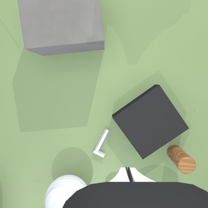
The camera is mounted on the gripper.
Identify whether the hex key is left or right of the gripper in the image. left
Find the gripper displacement, left-right and up-down in the camera view, that aligns it with the block at x=61, y=26. No need to be exact. left: 0.06 m, then up: 0.13 m
The hex key: still ahead of the fingertips after they advance 0.04 m in the direction they face? yes
How far across, left or right, is the cylinder from the jaws? No need to be exact. right: 0.07 m
Forward distance along the tool axis, fingertips to the block at x=61, y=26? No need to be exact. 0.05 m
Operator question: is the ball to the gripper's left in this view? yes
